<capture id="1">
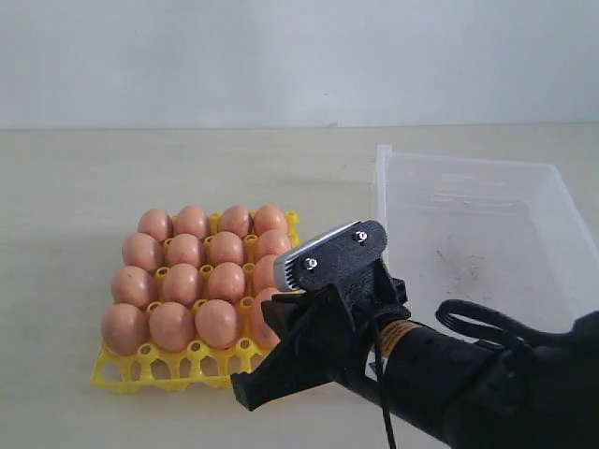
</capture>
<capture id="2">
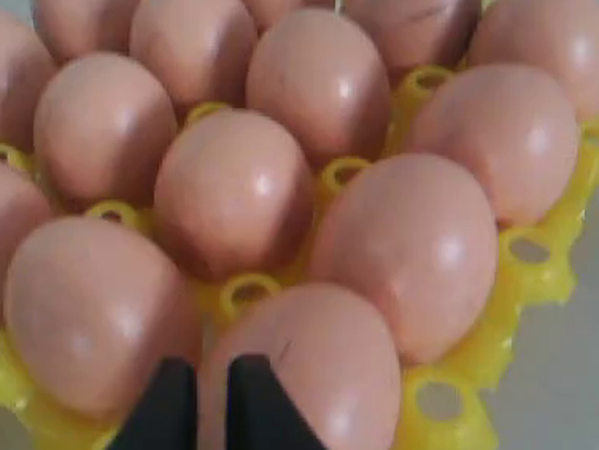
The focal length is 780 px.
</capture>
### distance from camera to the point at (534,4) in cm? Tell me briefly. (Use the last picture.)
Its depth is about 22.0 cm.

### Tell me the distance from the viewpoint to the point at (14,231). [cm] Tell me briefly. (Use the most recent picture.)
Depth: 17.8 cm.

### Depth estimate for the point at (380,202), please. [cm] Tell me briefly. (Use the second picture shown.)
17.1 cm from the camera.

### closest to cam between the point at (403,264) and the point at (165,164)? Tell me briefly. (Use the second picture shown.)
The point at (403,264) is closest.

